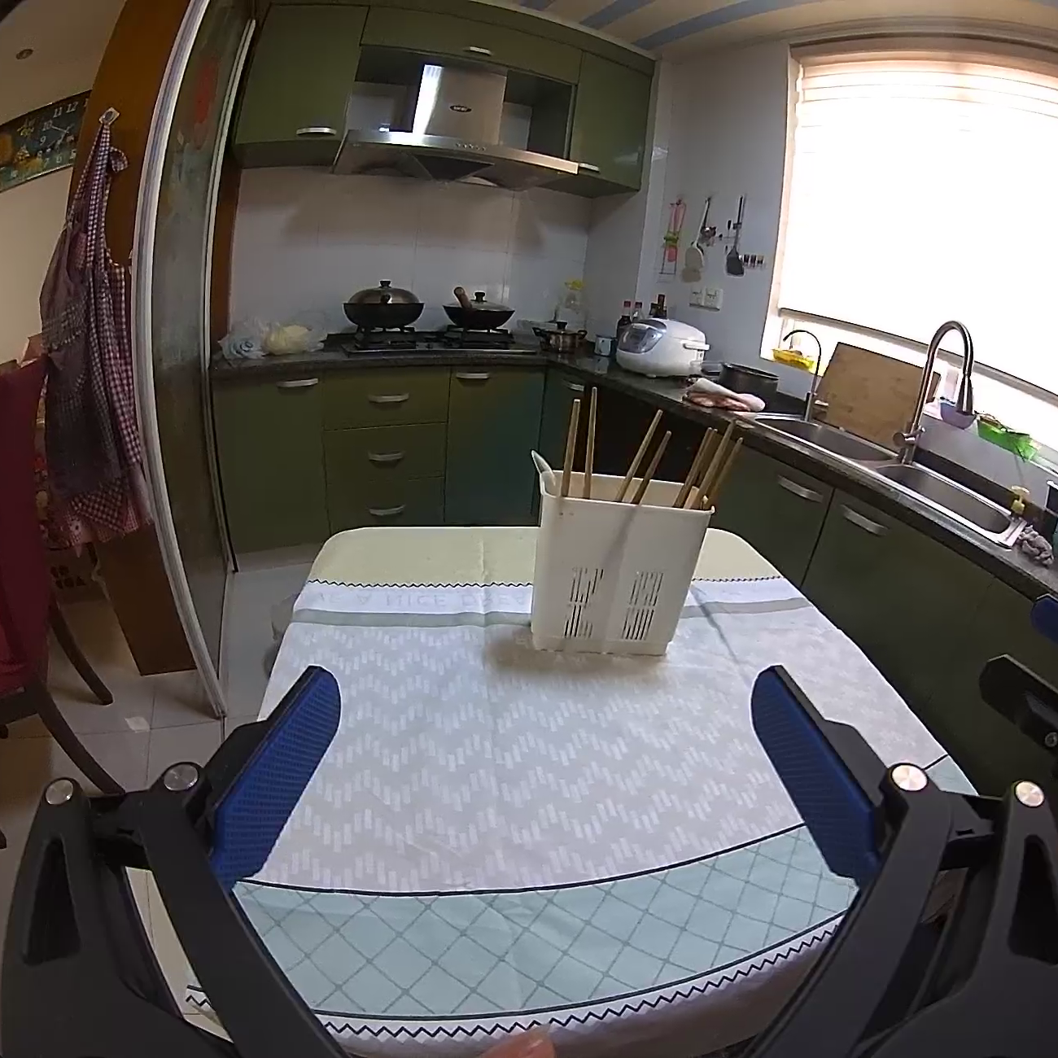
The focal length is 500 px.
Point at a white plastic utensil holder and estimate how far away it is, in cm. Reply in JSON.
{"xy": [618, 570], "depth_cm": 42.2}
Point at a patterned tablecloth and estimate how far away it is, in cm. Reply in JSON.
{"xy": [468, 896], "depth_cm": 24.1}
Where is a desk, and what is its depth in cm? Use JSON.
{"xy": [517, 758], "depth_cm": 34.9}
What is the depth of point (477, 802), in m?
0.31
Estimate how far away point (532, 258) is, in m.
2.22
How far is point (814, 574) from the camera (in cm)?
100.8
